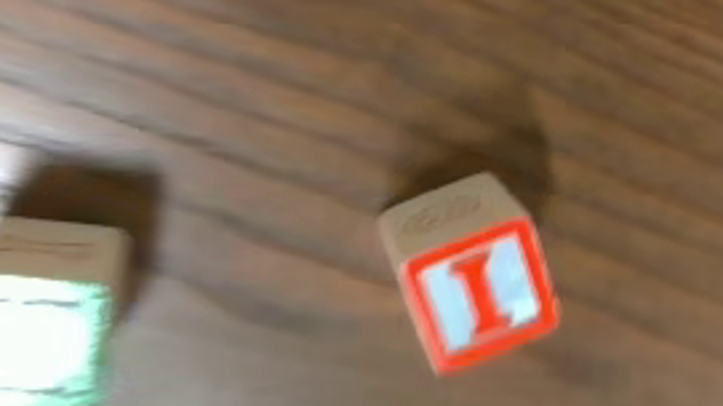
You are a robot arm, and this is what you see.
Q: Is the spot at (220, 30) out past 4 inches from the camera? Write 1 for yes and 0 for no.
A: 1
Q: So how much further back is the spot at (593, 228) than the spot at (81, 41), then? (Unit: inches)
A: 1.3 inches
Q: Between the spot at (593, 228) and the spot at (220, 30), how far is it? (Unit: inches)
A: 4.2 inches
Q: Say the depth of the spot at (113, 220). (Unit: inches)
A: 8.1 inches
Q: I want to know how far the spot at (678, 185) is from the camera. (Unit: inches)
A: 8.8 inches
Q: Say how far the spot at (569, 220) is from the spot at (81, 41). (Unit: inches)
A: 4.9 inches
Q: What distance is the spot at (140, 343) from the camera at? (Unit: inches)
A: 8.5 inches
